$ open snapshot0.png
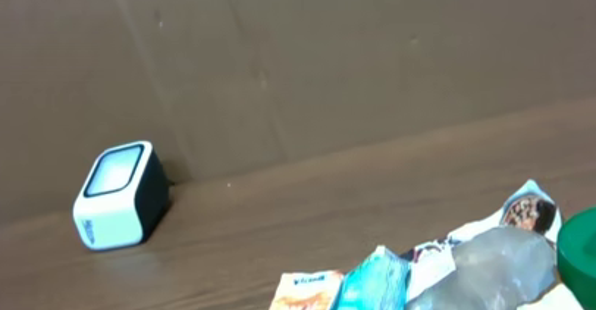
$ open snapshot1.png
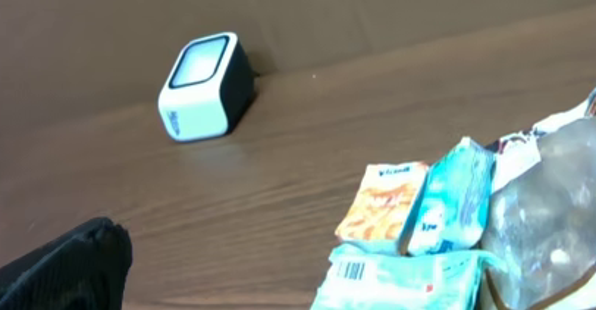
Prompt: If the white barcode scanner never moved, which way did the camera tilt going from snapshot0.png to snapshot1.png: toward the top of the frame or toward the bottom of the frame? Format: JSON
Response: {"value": "toward the bottom of the frame"}

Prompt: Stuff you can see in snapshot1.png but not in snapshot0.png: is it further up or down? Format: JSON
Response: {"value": "down"}

